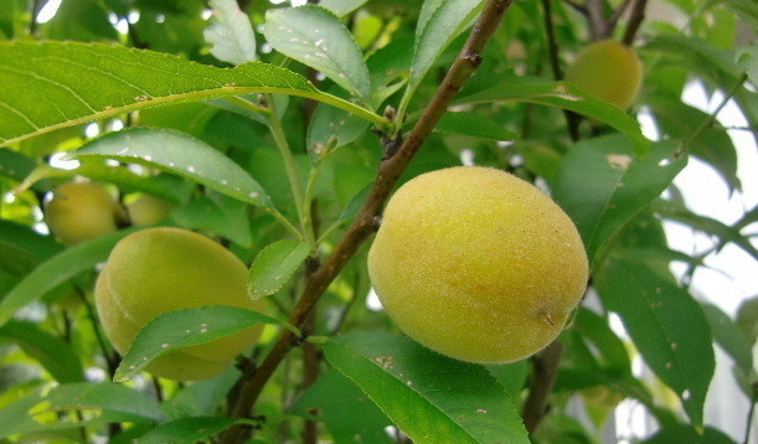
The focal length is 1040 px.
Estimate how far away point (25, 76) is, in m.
0.209
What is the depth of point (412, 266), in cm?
23.8
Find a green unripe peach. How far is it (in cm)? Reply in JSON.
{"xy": [478, 263], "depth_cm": 23.1}
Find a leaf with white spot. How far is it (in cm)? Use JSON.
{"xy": [178, 160], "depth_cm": 27.2}
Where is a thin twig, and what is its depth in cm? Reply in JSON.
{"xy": [541, 385], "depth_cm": 37.4}
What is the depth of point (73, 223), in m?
0.390
